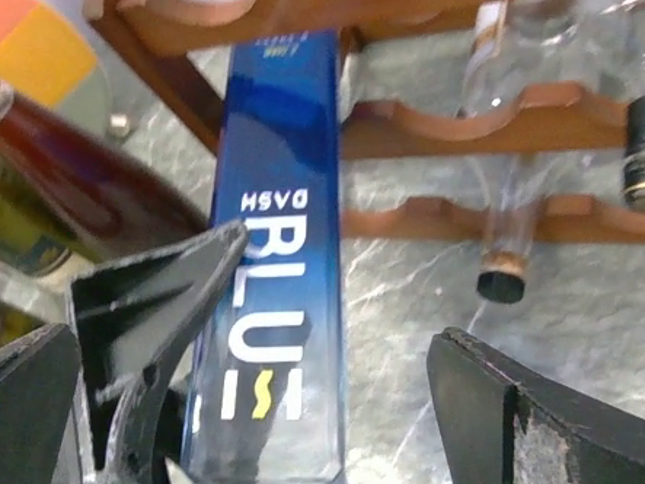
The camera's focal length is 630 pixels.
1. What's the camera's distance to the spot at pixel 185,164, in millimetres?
about 641 millimetres
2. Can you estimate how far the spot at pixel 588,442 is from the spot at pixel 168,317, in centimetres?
about 19.1 centimetres
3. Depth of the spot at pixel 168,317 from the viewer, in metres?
about 0.245 metres
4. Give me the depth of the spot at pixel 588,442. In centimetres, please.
about 7.9 centimetres
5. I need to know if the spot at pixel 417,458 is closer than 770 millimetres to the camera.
yes
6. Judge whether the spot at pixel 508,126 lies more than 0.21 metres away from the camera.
yes
